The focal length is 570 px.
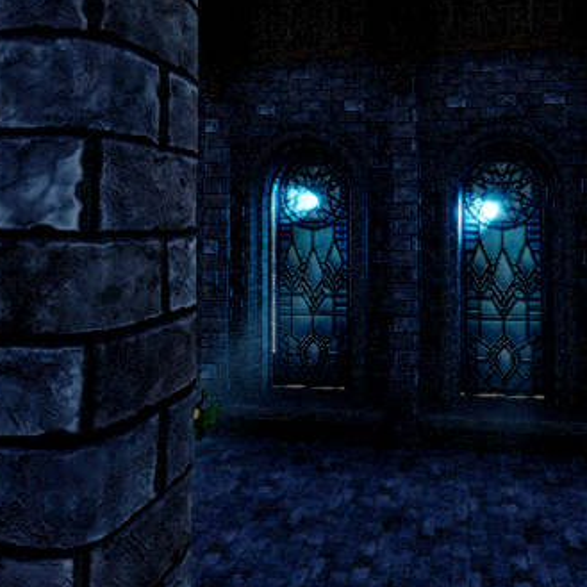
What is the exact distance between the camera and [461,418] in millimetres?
8198

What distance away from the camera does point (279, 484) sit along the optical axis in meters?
7.91

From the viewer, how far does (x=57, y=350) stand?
1192 mm

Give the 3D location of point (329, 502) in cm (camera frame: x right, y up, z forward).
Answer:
(49, -240, 735)

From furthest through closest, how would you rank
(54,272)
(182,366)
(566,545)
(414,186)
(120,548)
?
1. (414,186)
2. (566,545)
3. (182,366)
4. (120,548)
5. (54,272)

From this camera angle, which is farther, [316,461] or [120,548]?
[316,461]

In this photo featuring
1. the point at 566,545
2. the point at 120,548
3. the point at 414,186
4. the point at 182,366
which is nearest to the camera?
the point at 120,548

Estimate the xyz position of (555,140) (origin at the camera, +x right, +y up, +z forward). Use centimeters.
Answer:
(383, 223, 765)

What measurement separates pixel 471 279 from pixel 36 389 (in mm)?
8129

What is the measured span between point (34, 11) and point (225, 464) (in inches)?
315

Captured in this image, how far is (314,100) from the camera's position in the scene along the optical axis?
8.63 meters

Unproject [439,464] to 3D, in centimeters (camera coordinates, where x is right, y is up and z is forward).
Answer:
(206, -229, 819)

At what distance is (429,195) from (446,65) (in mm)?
2006

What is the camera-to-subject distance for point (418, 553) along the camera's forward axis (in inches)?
242

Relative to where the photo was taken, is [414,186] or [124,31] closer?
[124,31]

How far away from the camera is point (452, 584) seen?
565cm

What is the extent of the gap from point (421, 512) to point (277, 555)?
5.69ft

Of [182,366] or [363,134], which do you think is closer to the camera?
[182,366]

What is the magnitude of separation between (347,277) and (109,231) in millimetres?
8125

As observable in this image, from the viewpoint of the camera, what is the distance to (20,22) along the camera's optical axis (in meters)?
1.13

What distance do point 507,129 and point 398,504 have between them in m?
5.09

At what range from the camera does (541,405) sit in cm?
828

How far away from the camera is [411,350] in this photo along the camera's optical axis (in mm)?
8601
